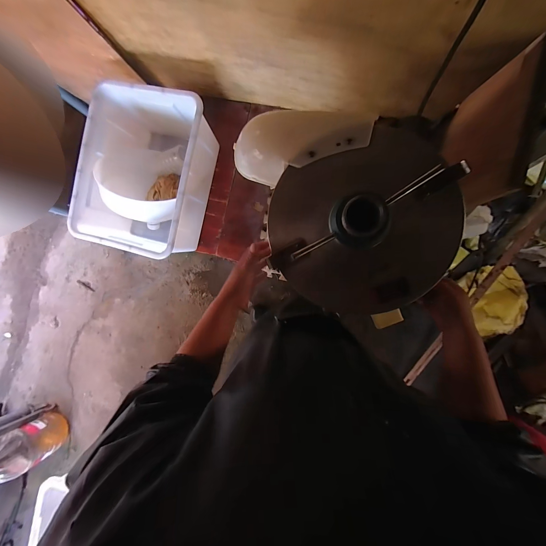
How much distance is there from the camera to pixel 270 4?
58.0cm

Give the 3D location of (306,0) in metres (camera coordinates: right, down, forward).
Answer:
(0.071, -0.574, 0.537)

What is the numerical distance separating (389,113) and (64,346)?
7.015 feet

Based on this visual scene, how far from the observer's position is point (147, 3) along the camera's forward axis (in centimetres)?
69.0

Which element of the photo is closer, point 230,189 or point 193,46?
point 193,46

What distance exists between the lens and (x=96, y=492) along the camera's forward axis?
0.651 feet

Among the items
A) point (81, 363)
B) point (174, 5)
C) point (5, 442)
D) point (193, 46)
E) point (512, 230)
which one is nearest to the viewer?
point (174, 5)

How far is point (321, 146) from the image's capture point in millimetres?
451

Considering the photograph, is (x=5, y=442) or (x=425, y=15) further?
(x=5, y=442)

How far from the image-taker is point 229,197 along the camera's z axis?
3.715 ft

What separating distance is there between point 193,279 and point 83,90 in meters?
1.021

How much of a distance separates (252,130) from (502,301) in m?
1.322

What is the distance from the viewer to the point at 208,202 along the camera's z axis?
1.124 meters

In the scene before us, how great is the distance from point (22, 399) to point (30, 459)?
0.394m

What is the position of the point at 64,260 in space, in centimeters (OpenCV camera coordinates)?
(-131.4, -8.2, 160.3)

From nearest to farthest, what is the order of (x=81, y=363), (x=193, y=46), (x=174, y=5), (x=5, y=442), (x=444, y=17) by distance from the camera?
1. (x=444, y=17)
2. (x=174, y=5)
3. (x=193, y=46)
4. (x=5, y=442)
5. (x=81, y=363)

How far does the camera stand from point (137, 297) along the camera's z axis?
1600 mm

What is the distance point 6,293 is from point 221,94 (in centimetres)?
209.7

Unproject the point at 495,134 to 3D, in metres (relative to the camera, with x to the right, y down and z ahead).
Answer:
(0.521, -0.324, 0.596)

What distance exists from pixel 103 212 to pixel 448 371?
121.7cm

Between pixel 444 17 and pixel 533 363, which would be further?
pixel 533 363

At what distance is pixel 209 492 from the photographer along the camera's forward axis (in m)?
0.194

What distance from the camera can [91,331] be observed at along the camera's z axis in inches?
64.01
